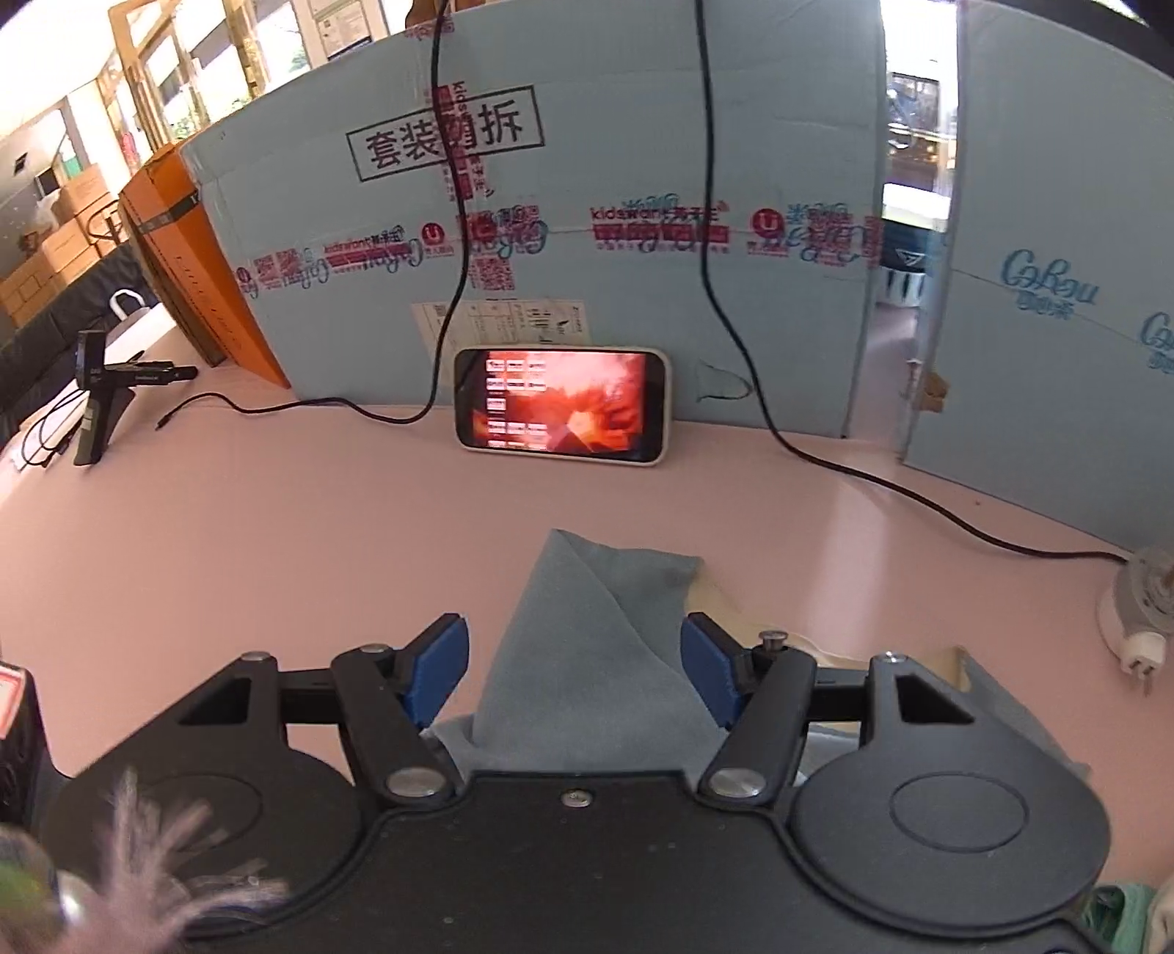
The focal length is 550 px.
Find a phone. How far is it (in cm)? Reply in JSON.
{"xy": [556, 402], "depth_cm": 34.8}
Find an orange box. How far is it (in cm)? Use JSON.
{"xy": [161, 200], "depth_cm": 32.1}
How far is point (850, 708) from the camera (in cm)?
8.3
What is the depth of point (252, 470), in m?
0.42
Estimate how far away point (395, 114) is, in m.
0.24
